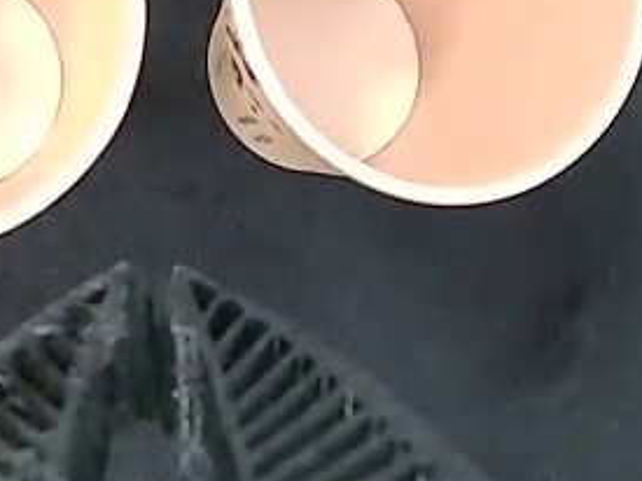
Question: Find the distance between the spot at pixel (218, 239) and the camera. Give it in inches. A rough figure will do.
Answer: approx. 10 inches

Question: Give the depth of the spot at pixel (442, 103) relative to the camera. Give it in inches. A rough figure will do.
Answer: approx. 10 inches

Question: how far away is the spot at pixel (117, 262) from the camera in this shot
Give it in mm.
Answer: approx. 244 millimetres

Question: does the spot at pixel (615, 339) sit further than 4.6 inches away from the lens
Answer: yep

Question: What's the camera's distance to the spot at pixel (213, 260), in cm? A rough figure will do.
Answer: approx. 25 centimetres

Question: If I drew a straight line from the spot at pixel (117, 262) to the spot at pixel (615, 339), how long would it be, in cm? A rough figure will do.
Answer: approx. 13 centimetres

